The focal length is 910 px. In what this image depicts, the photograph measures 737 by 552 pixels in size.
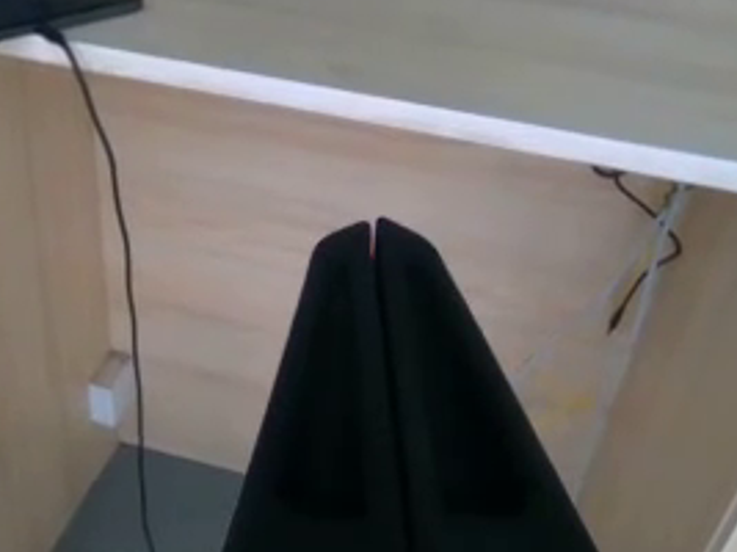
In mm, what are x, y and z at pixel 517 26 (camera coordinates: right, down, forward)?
(112, -179, 673)

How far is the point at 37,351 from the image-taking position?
1.172m

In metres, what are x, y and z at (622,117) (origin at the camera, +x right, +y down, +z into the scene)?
(0.157, -0.094, 0.565)

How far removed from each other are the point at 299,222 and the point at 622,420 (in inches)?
18.61

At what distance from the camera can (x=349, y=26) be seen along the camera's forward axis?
64.3cm

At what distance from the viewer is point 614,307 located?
1173 mm

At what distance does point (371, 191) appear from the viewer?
1152 millimetres

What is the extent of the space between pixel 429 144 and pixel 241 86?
0.550 metres

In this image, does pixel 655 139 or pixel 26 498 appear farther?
pixel 26 498

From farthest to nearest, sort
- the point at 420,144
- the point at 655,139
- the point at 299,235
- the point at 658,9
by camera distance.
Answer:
the point at 299,235, the point at 420,144, the point at 658,9, the point at 655,139

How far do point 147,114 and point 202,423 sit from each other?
1.788 ft

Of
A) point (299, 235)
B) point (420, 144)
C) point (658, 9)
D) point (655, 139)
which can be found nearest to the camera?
point (655, 139)

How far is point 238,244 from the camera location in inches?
48.80

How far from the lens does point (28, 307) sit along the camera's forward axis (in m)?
1.122

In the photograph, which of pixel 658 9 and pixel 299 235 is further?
pixel 299 235

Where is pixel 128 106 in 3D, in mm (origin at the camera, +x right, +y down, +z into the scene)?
(-296, -210, 1147)

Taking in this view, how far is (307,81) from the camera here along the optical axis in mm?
563

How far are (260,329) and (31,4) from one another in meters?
0.770

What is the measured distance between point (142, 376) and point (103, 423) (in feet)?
0.308

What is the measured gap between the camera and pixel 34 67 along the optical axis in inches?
39.74

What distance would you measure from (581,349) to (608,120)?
27.81 inches

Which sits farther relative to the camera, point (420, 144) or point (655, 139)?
point (420, 144)

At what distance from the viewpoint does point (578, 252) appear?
1.142 meters
